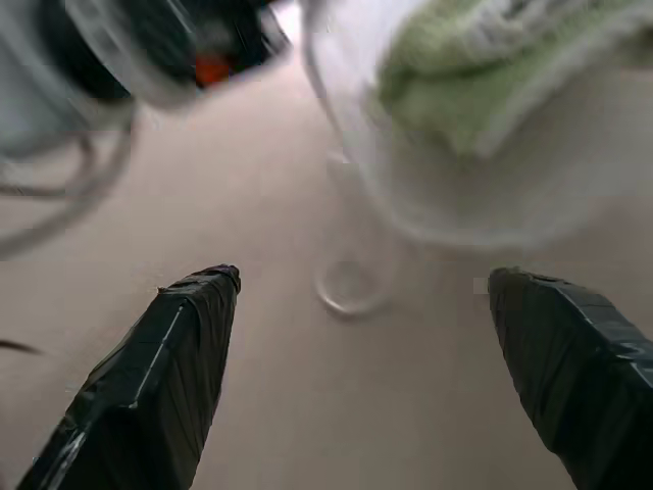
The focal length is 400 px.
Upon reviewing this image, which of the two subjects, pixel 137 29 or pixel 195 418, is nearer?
pixel 195 418

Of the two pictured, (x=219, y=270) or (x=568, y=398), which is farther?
(x=219, y=270)

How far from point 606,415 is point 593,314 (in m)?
0.016

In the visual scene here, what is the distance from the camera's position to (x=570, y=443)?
0.066 metres

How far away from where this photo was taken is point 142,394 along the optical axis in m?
0.056

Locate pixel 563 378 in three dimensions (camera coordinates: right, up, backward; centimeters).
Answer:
(4.1, -2.3, -6.8)

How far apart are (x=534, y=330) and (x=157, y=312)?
70mm

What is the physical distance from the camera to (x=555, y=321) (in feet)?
0.234

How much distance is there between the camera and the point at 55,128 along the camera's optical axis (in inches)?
5.77

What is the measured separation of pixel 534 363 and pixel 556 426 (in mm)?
12

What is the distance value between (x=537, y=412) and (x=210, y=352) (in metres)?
0.063

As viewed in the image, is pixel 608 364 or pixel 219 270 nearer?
pixel 608 364

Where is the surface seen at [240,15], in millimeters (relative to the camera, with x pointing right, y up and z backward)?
(-23, 66, -115)

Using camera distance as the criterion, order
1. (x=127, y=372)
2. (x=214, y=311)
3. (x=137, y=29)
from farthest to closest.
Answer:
(x=137, y=29)
(x=214, y=311)
(x=127, y=372)

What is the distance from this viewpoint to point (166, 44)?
0.391 feet

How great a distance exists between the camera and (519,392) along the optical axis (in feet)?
0.272

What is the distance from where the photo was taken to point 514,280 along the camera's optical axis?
8.8 centimetres

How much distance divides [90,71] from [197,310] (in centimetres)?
10.9

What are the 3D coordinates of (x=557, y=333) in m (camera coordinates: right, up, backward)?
(0.042, -0.015, -0.070)

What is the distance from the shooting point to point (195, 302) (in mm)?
73

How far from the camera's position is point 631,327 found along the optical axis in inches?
2.49

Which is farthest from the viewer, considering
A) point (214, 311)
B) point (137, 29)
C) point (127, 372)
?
point (137, 29)
